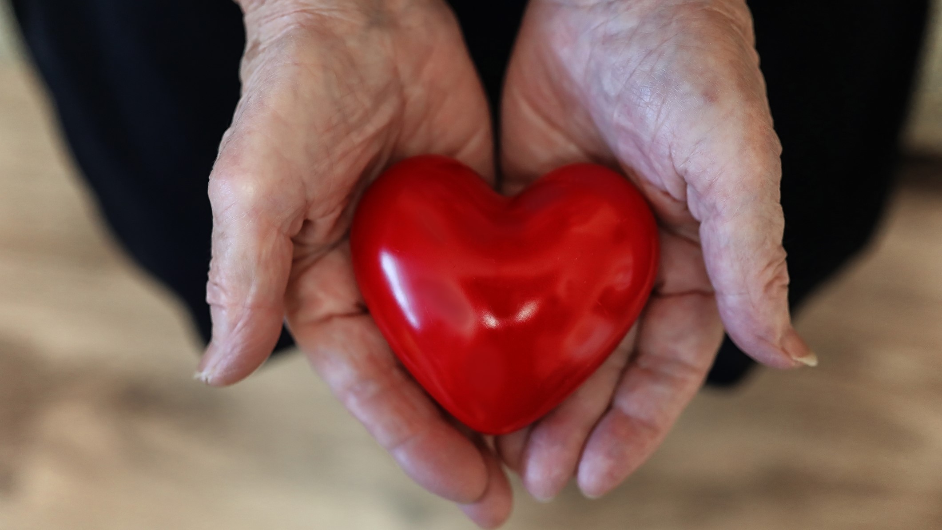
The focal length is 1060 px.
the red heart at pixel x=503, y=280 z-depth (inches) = 11.8
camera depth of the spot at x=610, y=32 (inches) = 12.7
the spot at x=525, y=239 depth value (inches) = 12.0
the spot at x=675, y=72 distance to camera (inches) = 11.7
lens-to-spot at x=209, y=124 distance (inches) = 14.3
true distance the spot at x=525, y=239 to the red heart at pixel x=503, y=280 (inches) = 0.6
